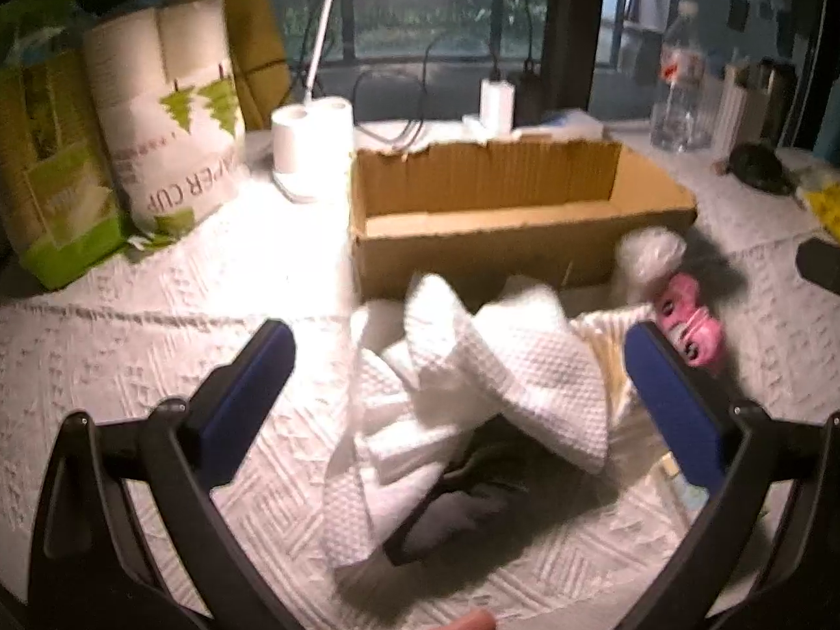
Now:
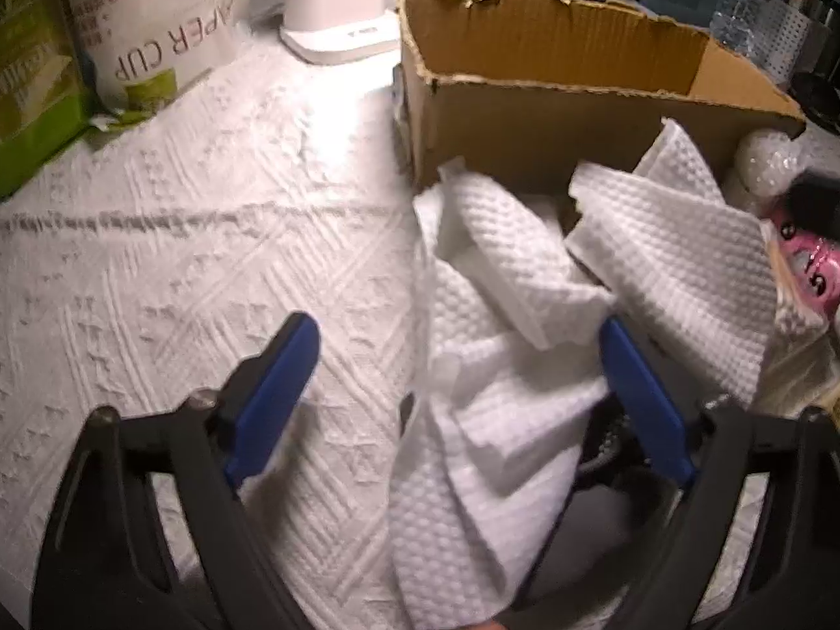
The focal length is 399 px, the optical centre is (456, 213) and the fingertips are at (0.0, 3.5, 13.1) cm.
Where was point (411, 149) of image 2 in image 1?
[355, 277]
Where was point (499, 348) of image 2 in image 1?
[399, 400]
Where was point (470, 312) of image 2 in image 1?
[385, 380]
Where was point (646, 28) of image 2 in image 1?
[559, 152]
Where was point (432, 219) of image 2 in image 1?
[360, 323]
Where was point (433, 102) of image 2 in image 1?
[361, 251]
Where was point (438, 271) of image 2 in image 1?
[363, 355]
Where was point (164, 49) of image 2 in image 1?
[183, 191]
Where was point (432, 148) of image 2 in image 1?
[365, 277]
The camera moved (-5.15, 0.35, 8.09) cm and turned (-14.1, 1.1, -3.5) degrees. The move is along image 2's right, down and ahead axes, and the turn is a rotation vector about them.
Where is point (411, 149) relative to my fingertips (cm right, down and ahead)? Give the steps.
Same point in image 1: (355, 277)
Lens distortion: small
Corrected for the turn = (355, 277) rotated by (14.1, -1.1, 3.5) degrees = (347, 172)
Parallax in x = 347 - 411 = -64 px
Pixels from centre = 347 - 456 = -109 px
Depth = (focal length * move right - pixels from centre * move ahead) / parallax = (399 * (-5.15) - (-109) * 8.09) / (-64) = (-2054.85 - (-881.81)) / (-64) = -1173.04 / (-64) = 18.3 cm
Right of the camera = (x - centre x) * depth / focal length = (411 - 456) * 18.3 / 399 = -2.1 cm
Down from the camera = (y - centre y) * depth / focal length = (149 - 213) * 18.3 / 399 = -2.9 cm
Offset = (right, down, depth) - fingertips = (-2.1, -2.9, 18.3) - (0.0, 3.5, 13.1) = (-2.1, -6.4, 5.2) cm
Between the fingers? no
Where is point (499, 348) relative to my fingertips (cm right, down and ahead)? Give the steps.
Same point in image 1: (399, 400)
Lens distortion: too large to triangulate
Depth: about 11.3 cm
Right of the camera: about 1.2 cm
Down from the camera: about 4.0 cm
Offset = (right, down, depth) - fingertips = (1.2, 4.0, 11.3) - (0.0, 3.5, 13.1) = (1.2, 0.5, -1.8) cm
Between the fingers? yes
